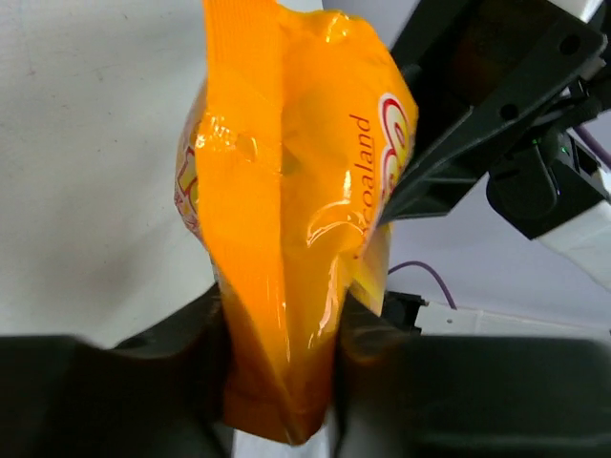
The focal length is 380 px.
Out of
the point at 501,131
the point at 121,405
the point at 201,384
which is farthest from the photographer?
the point at 501,131

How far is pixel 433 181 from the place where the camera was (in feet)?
0.580

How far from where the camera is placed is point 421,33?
17.1cm

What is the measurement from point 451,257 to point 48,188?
0.675 meters

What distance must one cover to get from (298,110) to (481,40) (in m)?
0.124

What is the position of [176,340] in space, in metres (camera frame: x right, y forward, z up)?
(-0.025, 0.077, -0.022)

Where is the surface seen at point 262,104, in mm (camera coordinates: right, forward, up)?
(-10, 101, 35)

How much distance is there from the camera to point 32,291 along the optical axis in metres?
0.209

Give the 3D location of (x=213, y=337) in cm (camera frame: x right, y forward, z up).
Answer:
(-2.1, 9.3, -2.6)

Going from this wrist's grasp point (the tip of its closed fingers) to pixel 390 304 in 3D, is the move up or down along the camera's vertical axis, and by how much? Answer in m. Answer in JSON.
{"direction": "down", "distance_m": 0.075}

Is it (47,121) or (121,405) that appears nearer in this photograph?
(121,405)

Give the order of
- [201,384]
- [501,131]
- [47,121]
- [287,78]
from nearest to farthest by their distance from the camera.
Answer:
[201,384] < [287,78] < [501,131] < [47,121]

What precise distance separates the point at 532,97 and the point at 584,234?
0.168m

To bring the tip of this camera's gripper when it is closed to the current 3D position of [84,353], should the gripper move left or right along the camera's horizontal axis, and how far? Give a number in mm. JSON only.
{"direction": "left", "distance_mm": 19}

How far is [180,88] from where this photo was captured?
0.291 metres

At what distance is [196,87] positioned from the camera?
0.306 metres

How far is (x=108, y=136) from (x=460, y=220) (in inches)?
23.45

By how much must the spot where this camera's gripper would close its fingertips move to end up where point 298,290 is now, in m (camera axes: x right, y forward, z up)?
(0.005, -0.054, 0.002)

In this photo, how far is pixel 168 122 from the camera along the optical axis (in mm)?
283

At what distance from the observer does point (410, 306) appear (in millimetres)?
476

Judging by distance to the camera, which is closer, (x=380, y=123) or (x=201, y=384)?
(x=201, y=384)

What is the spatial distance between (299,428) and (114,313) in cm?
20.4

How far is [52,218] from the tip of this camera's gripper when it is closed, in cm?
15.4

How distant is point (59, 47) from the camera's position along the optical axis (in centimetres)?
21.1

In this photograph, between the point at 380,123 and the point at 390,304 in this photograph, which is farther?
the point at 390,304

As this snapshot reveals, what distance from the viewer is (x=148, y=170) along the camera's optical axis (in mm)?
271

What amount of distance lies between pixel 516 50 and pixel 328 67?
0.111 m
